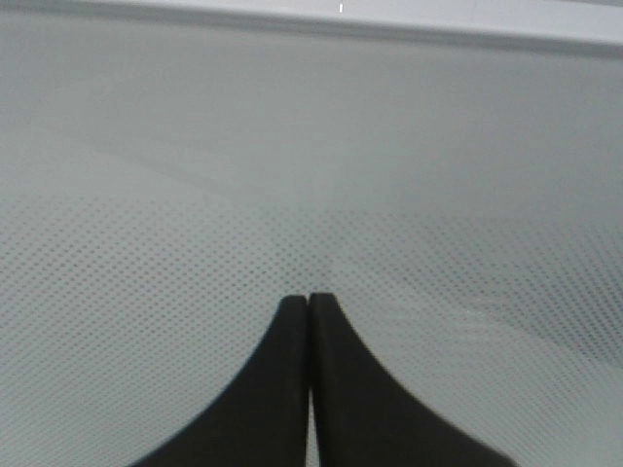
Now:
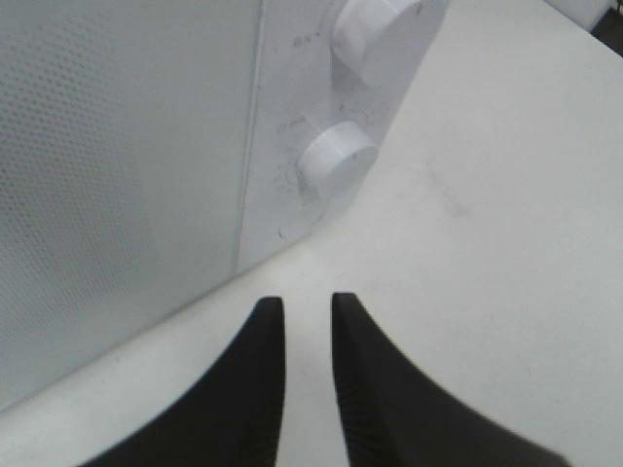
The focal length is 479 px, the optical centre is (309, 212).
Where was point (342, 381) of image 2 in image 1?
on the gripper
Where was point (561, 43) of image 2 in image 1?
out of view
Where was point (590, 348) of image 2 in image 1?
out of view
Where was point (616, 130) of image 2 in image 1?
out of view
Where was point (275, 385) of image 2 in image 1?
on the gripper
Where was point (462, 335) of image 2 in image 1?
out of view
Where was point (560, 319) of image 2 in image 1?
out of view
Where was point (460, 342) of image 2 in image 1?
out of view
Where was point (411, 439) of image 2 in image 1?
on the gripper
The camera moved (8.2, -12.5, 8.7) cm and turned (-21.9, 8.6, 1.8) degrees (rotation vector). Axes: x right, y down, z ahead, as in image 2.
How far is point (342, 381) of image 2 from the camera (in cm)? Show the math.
Same point in image 1: it moves with the camera, so can't triangulate
Estimated depth ≈ 10.2 cm
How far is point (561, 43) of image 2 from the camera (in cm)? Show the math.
Same point in image 1: out of view, so can't triangulate
Estimated depth ≈ 54.5 cm
